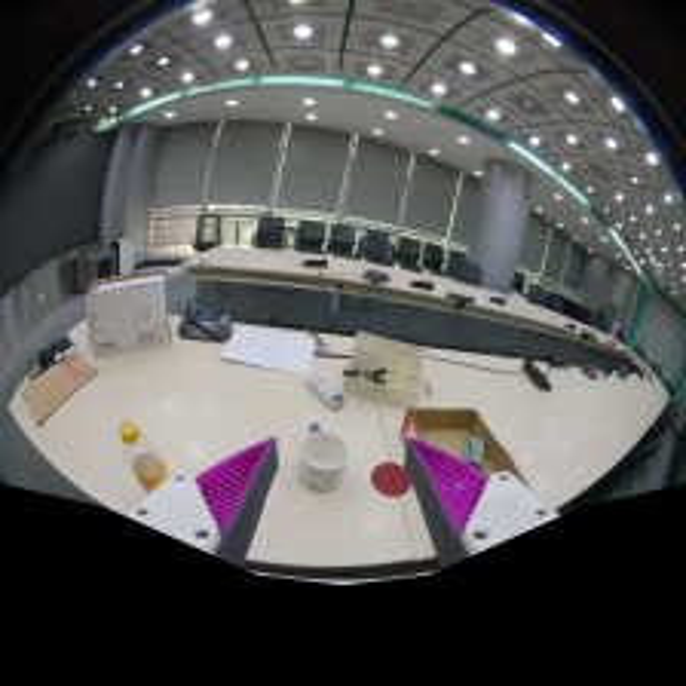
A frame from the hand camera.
Input: Where along the depth axis is the desk near (x=185, y=399), counting from the camera? A rough figure will do.
Output: 60 cm
Input: how far away is the spot at (x=286, y=191) from the camera in this shot
A rough figure will do.
Output: 458 cm
Input: I need the actual distance from the spot at (x=457, y=289) to the desk near (x=185, y=399), not the on-screen one. A rough figure will do.
Output: 258 cm
